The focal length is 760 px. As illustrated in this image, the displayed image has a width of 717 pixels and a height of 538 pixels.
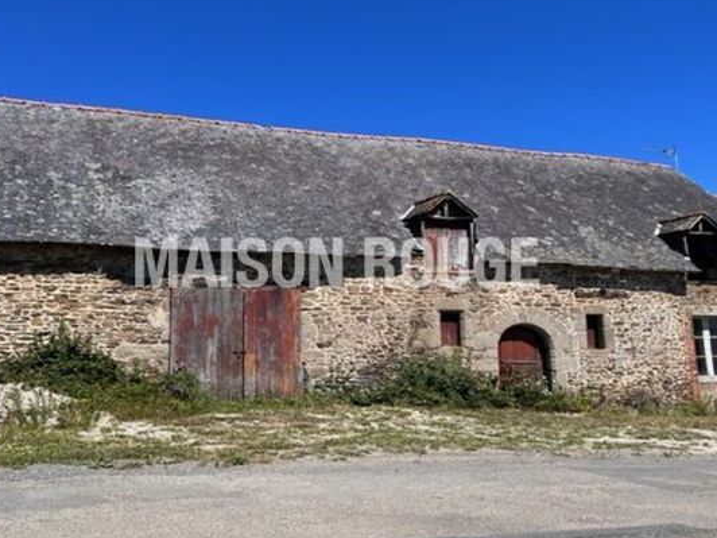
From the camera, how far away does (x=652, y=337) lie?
14374mm

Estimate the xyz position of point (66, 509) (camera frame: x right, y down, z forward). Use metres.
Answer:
(-1.95, 1.61, 5.05)

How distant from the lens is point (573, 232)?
14.7 meters

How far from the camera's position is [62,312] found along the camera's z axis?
11096mm

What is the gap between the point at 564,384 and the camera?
13651 millimetres

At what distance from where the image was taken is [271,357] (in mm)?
12104

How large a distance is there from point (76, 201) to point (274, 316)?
3590 millimetres

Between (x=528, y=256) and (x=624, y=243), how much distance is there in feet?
8.05

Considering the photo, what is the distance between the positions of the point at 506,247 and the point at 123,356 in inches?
269

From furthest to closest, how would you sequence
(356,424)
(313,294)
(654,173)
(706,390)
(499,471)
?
(654,173), (706,390), (313,294), (356,424), (499,471)

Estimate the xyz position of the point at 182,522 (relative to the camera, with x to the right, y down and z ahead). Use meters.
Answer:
(-1.10, 1.59, 4.75)

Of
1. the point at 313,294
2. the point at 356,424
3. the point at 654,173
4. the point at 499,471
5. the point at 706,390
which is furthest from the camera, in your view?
the point at 654,173

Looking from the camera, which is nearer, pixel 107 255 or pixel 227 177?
pixel 107 255

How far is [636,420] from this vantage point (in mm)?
12125

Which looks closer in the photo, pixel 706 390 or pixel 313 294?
pixel 313 294

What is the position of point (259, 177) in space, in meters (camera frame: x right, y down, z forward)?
(-1.83, -1.69, 14.00)

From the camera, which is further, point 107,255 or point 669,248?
point 669,248

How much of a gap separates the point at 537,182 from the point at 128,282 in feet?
29.8

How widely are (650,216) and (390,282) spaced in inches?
260

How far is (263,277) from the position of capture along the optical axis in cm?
1218

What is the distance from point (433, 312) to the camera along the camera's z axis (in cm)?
1311

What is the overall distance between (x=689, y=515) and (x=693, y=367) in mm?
10037

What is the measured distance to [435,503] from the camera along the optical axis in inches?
218
